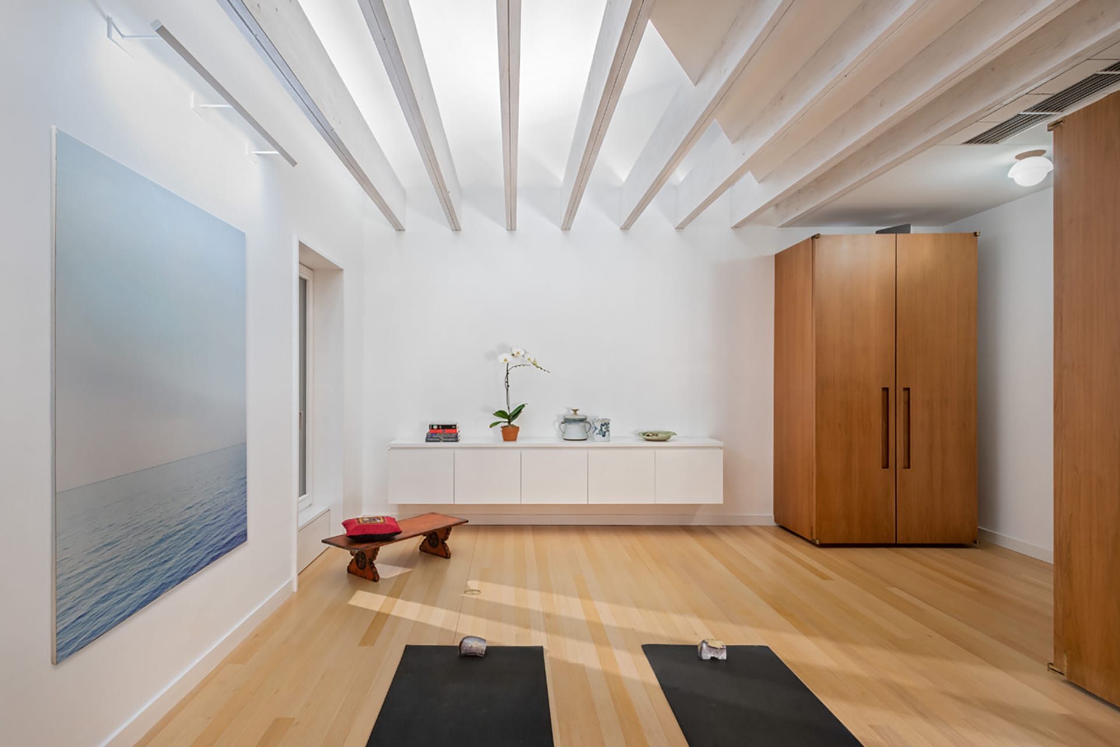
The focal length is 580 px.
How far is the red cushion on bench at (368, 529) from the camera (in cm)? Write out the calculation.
Endpoints: (345, 530), (400, 527)
Real size ≈ 35.4 cm
Size in the image = √((400 - 345)² + (530 - 527)²) = 55 px
Depth = focal length × real size / size in the image = 580 × 35.4 / 55 = 373.3 cm
